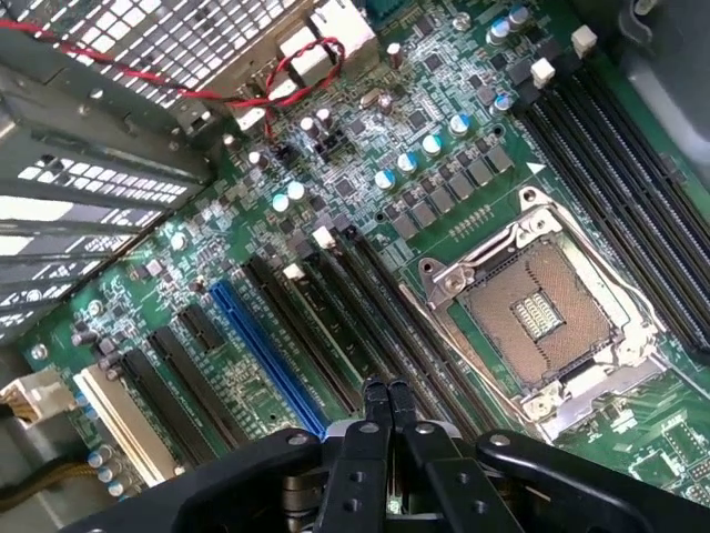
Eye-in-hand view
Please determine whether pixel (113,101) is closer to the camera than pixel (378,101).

yes

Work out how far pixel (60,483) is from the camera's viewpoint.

8 in

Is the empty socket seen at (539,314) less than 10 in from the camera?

yes

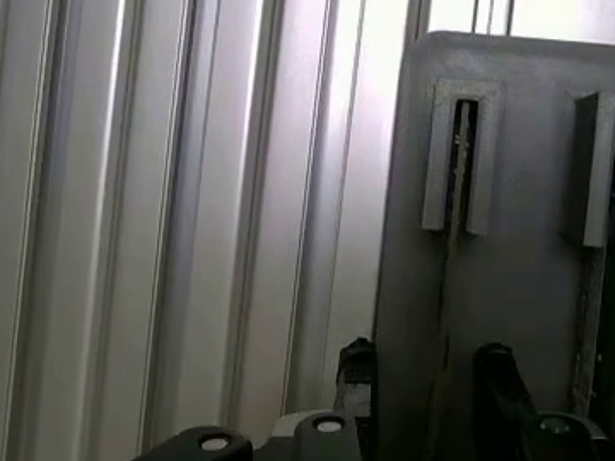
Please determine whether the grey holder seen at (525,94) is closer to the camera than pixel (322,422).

no

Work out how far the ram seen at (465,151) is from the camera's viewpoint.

6 in

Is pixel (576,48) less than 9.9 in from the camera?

yes

